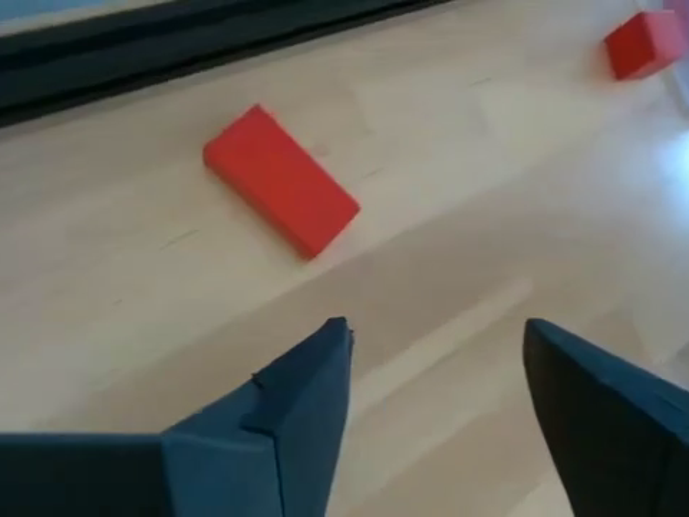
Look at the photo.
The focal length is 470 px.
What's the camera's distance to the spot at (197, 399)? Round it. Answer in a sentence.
The distance from the camera to the spot at (197, 399) is 18cm.
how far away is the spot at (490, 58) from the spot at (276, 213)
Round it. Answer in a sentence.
The 3D distance between the spot at (276, 213) and the spot at (490, 58) comes to 16cm.
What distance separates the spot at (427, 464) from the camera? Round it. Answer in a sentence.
The picture puts the spot at (427, 464) at a depth of 20cm.
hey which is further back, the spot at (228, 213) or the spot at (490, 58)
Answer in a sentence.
Comparing the spot at (490, 58) and the spot at (228, 213), the more distant object is the spot at (490, 58).
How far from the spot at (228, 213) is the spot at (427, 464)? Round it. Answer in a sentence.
The 3D distance between the spot at (427, 464) and the spot at (228, 213) comes to 14cm.
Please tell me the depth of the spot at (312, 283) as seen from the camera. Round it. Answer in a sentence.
The distance between the camera and the spot at (312, 283) comes out to 20cm.
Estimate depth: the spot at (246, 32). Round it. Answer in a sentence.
The picture puts the spot at (246, 32) at a depth of 20cm.
